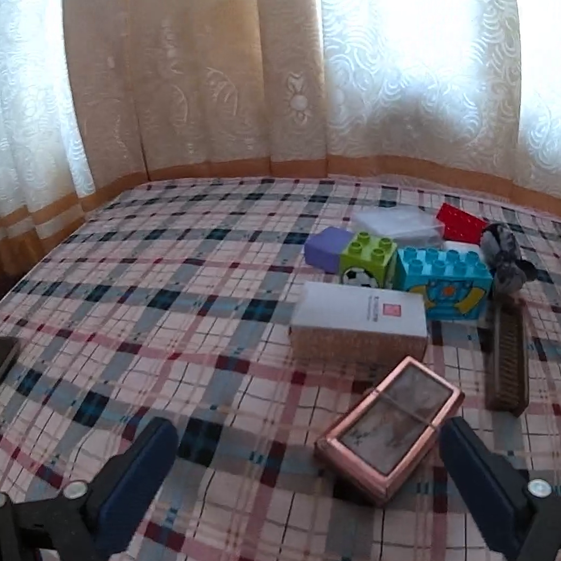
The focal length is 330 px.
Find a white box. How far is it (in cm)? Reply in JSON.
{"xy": [360, 313], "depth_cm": 18.5}
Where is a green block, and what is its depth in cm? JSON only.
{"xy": [368, 260], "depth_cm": 20.3}
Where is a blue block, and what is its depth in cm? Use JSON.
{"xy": [445, 281], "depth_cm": 19.4}
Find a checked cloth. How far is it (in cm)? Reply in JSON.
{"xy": [189, 337], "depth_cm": 21.1}
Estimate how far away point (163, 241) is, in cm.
31.6
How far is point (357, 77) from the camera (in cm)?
31.4
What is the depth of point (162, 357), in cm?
19.8
